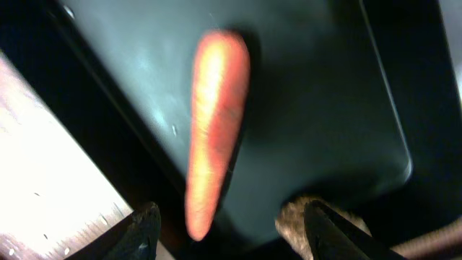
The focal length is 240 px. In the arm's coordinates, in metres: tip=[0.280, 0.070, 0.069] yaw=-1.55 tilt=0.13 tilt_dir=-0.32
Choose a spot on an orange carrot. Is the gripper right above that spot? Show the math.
Orange carrot: at (215, 147)
Going straight down, the gripper lands at: (227, 158)
Error right in the picture: about -0.007 m
Error up in the picture: about 0.008 m
Picture right, in the arm's axes = (cos(yaw), sin(yaw)) = (cos(-1.55), sin(-1.55)) = (0.021, -1.000)
Picture up, in the arm's axes = (-sin(yaw), cos(yaw)) = (1.000, 0.021)
Move = error right * picture right + error up * picture up = -0.007 * (0.021, -1.000) + 0.008 * (1.000, 0.021) = (0.008, 0.007) m
New position = tip + move = (0.280, 0.070) + (0.008, 0.007) = (0.288, 0.077) m
Length of the move = sqrt(0.008^2 + 0.007^2) = 0.011 m
Lined up (within 0.02 m)? 0.011 < 0.02, so yes
